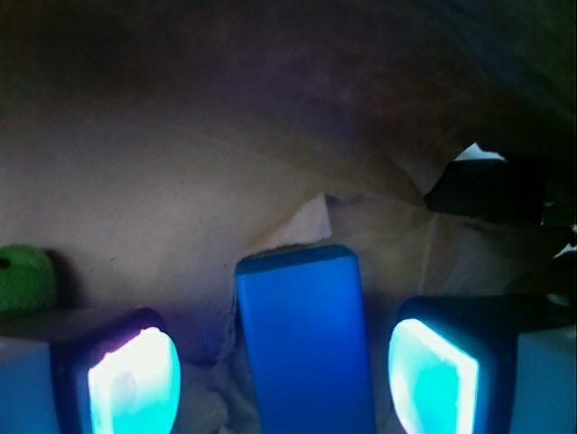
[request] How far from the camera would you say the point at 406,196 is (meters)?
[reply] It's 0.109 m away.
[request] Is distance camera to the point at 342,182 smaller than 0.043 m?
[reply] no
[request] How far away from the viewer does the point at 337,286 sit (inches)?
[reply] It's 3.1 in away.
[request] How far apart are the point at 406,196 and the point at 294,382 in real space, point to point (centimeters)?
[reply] Best guess: 7.5 cm.
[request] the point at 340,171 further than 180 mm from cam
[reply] no
